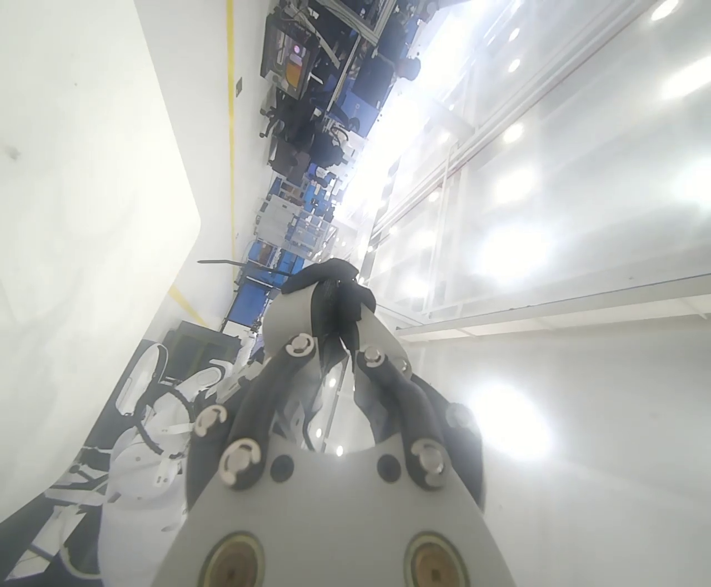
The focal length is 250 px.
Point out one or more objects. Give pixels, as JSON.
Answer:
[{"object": "tie", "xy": [244, 263]}]

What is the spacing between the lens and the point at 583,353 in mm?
4591

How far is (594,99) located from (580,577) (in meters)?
8.863

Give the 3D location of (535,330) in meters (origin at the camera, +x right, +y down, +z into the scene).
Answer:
(4.230, 0.851, 5.421)

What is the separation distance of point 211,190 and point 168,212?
2.440 meters

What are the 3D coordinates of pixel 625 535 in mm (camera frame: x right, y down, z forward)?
(4065, 3491, 3548)

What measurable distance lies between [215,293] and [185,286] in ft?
5.757

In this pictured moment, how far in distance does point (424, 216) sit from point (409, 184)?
1350 mm

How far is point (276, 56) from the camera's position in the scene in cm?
234.5

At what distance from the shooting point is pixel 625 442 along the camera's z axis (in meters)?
3.822

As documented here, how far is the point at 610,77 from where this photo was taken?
5.179 metres

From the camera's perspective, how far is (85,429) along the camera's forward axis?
49.5 centimetres

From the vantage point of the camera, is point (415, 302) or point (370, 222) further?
point (370, 222)

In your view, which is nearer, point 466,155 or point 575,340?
point 575,340

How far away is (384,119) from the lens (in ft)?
25.899

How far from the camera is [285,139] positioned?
3671mm

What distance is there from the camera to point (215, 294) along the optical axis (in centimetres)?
461.0

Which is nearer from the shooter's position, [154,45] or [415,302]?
[154,45]
